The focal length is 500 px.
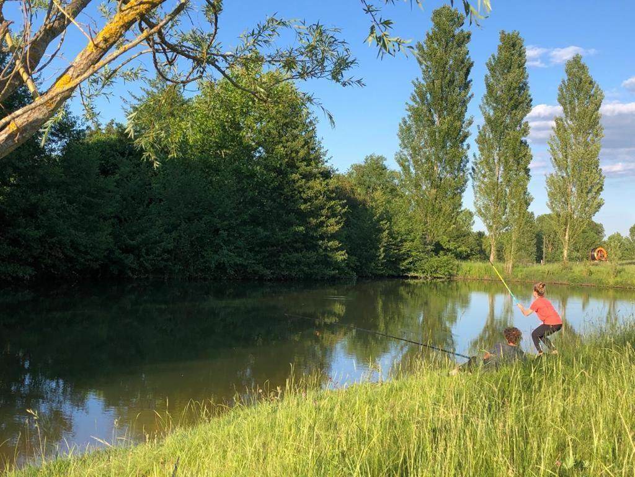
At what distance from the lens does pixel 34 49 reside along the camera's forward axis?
2721 millimetres

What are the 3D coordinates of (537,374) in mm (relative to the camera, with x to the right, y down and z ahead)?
(1719, 1060, 3920)

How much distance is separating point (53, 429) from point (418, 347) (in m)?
7.20

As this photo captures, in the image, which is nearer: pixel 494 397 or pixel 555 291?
pixel 494 397

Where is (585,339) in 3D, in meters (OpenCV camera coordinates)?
(3.68, 1.38, 6.87)

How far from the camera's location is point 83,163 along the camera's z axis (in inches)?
799

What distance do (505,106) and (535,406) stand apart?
1355 inches

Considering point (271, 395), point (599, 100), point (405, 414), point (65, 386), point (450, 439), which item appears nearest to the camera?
point (450, 439)

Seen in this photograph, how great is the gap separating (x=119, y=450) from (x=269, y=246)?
23.7m

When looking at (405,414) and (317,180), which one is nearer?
(405,414)

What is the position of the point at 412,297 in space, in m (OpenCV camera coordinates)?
(4.32, 2.66, 22.73)

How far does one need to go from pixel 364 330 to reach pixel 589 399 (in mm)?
9258

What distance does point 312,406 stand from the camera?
3910 mm

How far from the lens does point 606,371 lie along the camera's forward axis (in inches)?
155

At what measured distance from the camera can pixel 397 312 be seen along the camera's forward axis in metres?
16.8

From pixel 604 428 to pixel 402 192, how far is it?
112 feet

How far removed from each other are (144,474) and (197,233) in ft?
76.8

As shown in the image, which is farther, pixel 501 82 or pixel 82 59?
pixel 501 82

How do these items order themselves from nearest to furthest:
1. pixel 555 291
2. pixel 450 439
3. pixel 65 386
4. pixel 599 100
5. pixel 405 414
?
pixel 450 439
pixel 405 414
pixel 65 386
pixel 555 291
pixel 599 100

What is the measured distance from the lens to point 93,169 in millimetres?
20812

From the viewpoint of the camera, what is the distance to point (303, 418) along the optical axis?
142 inches

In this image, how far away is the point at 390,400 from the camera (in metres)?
3.58

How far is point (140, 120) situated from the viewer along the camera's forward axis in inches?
153
